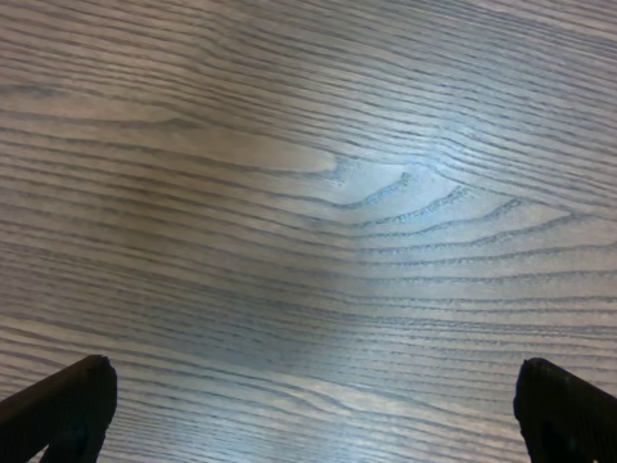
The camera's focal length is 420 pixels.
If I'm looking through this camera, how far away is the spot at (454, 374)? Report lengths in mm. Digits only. 232
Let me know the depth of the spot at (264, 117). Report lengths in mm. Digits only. 214
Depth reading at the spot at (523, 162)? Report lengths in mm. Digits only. 218
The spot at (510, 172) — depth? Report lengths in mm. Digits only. 219
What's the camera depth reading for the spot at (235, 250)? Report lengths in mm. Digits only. 221
